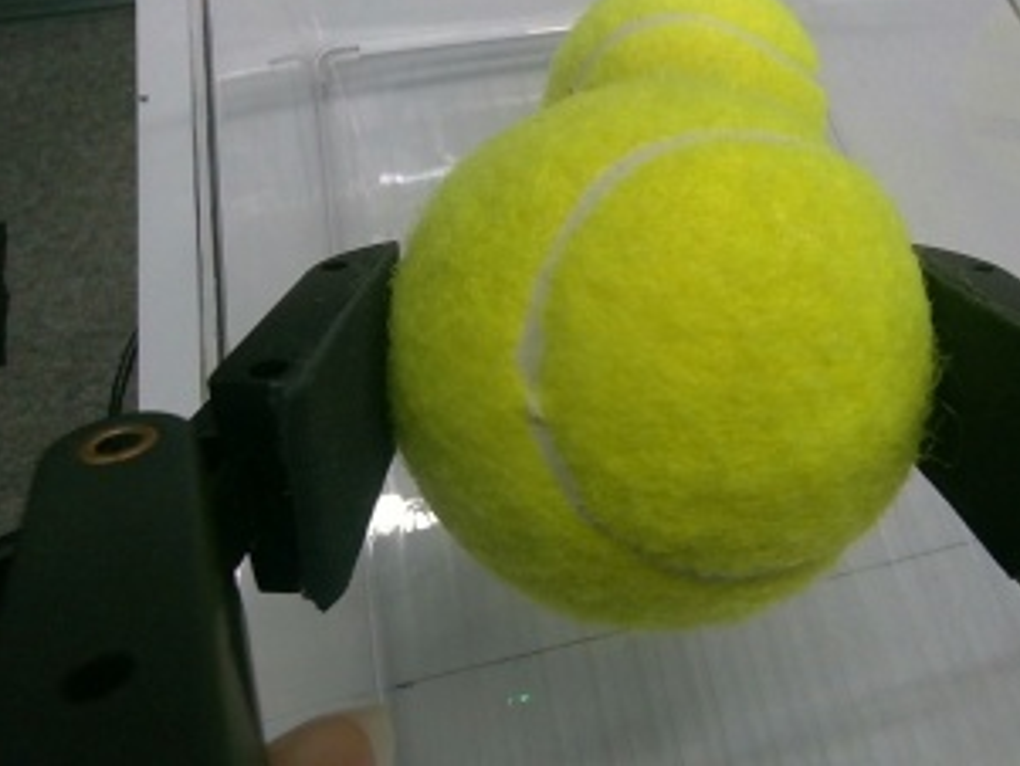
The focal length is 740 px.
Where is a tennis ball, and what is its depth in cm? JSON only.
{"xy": [662, 350], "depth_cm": 7.8}
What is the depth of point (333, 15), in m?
0.229
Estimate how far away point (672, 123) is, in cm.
8.6
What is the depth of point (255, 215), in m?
0.206
